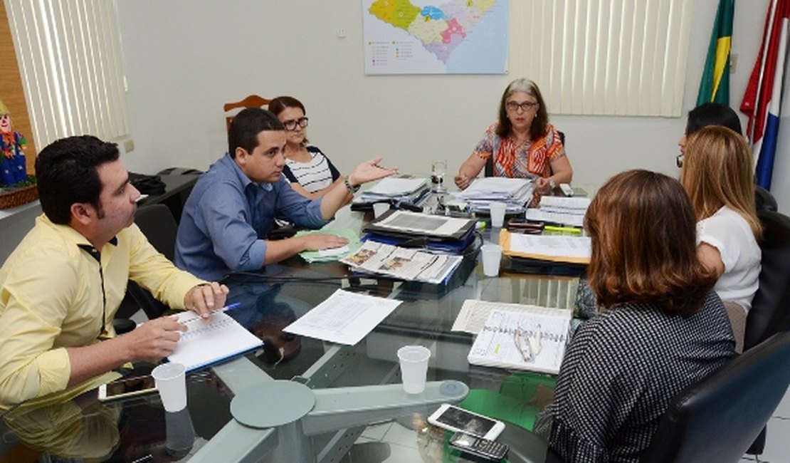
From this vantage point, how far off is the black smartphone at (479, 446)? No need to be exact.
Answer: Close to 46 in.
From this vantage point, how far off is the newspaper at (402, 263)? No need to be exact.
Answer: Close to 72 in.
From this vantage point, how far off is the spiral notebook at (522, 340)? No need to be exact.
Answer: Close to 58 in.
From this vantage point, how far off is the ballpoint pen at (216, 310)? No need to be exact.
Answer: Close to 64 in.
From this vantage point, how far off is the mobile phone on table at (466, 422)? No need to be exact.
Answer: Close to 48 in.
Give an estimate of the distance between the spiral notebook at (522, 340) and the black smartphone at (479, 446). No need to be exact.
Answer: Roughly 13 in.
